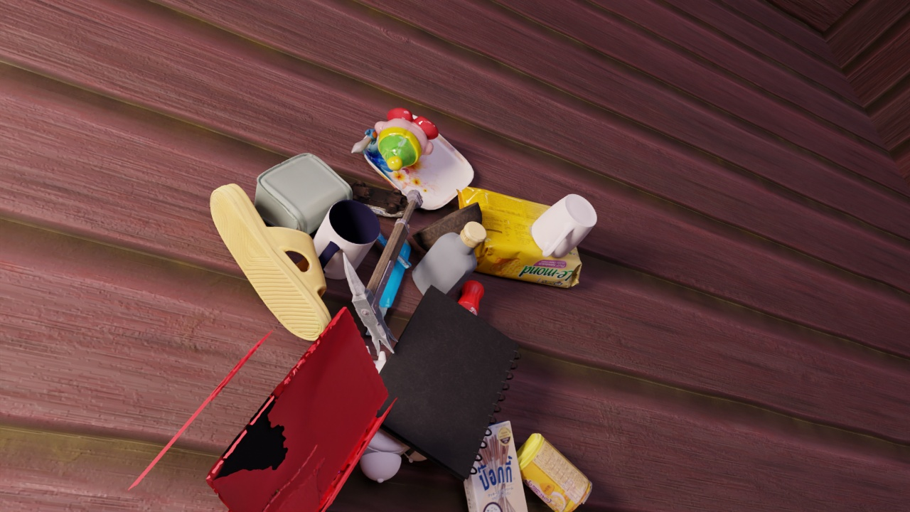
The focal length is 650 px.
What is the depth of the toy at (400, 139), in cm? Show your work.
Edge pixels: (351, 151), (438, 130)
Physical span ~ 15.2 cm
Span in pixels = sqrt((438 - 351)**2 + (151 - 130)**2) = 89 px
Distance from the camera = focal length * physical span / span in pixels = 650 * 15.2 / 89 = 111.0 cm
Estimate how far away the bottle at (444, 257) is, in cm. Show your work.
Edge pixels: (417, 288), (485, 229)
Physical span ~ 13.8 cm
Span in pixels = sqrt((485 - 417)**2 + (288 - 229)**2) = 90 px
Distance from the camera = focal length * physical span / span in pixels = 650 * 13.8 / 90 = 99.7 cm
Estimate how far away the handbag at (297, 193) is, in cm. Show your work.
Edge pixels: (265, 222), (328, 165)
Physical span ~ 12.8 cm
Span in pixels = sqrt((328 - 265)**2 + (222 - 165)**2) = 85 px
Distance from the camera = focal length * physical span / span in pixels = 650 * 12.8 / 85 = 97.9 cm
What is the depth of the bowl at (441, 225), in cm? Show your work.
Edge pixels: (413, 246), (481, 211)
Physical span ~ 12.5 cm
Span in pixels = sqrt((481 - 413)**2 + (246 - 211)**2) = 76 px
Distance from the camera = focal length * physical span / span in pixels = 650 * 12.5 / 76 = 106.9 cm
